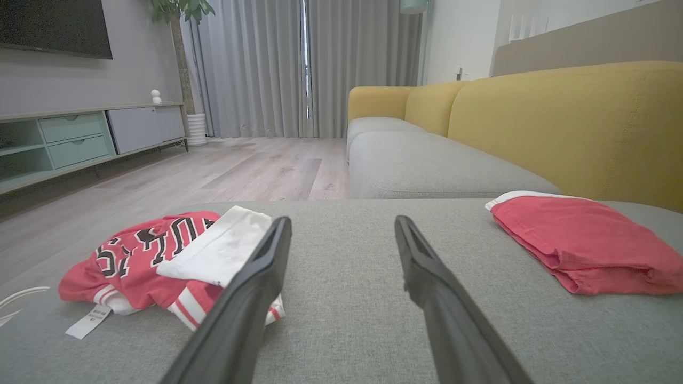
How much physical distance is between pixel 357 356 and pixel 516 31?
2.158 meters

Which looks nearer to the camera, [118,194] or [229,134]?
[118,194]

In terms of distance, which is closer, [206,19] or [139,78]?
[139,78]

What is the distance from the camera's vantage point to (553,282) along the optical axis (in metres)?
0.269

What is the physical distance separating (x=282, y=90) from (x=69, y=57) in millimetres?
2194

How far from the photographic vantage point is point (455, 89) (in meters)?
1.636

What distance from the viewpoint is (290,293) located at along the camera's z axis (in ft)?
0.855

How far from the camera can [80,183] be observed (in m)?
1.762

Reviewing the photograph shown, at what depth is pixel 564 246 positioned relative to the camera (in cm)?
28.5

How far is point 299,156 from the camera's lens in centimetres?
260.0

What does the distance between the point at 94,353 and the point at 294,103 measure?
377.3 cm

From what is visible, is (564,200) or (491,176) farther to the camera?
(491,176)

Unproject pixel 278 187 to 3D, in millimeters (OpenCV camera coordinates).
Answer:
(-420, -105, 1727)

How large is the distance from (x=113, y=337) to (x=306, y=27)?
3904 millimetres

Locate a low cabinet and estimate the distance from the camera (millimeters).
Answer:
(80, 138), 1582 millimeters

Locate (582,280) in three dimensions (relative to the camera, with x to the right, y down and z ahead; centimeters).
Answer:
(24.5, 7.9, 25.6)

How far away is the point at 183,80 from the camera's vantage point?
2.858 meters

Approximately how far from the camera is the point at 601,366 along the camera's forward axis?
190mm
